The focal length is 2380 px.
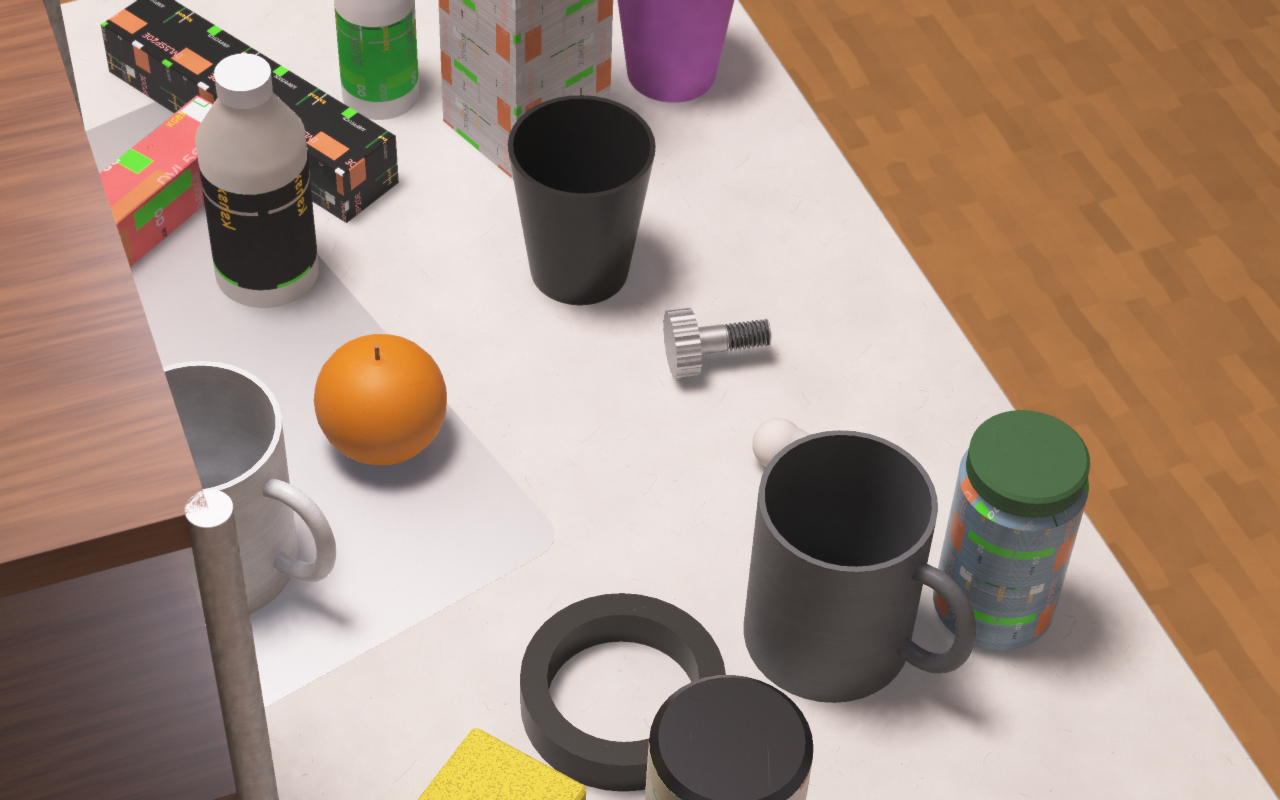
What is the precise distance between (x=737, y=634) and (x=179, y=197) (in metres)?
0.43

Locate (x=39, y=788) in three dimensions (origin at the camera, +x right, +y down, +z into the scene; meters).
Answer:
(-0.201, 0.130, 0.799)

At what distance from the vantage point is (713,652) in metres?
1.20

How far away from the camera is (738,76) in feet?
4.99

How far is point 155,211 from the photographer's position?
1388 millimetres

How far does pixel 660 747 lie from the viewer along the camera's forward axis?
106.3 cm

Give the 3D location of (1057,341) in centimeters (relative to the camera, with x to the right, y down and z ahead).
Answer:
(43.4, -6.1, 247.6)

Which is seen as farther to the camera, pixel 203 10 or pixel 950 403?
pixel 203 10

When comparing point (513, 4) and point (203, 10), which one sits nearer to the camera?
point (513, 4)

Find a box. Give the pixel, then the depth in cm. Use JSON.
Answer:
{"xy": [183, 69], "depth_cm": 144.7}

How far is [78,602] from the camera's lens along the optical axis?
0.85 meters

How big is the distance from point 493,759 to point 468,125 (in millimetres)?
469

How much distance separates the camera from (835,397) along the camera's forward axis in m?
1.35

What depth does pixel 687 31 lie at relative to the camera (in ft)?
4.75

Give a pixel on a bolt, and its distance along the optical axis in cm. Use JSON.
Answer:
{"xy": [706, 339], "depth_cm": 133.8}

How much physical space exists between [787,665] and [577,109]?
356 mm

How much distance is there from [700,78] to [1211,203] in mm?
1272

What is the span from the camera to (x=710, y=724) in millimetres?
1072

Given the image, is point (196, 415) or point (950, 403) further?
point (950, 403)
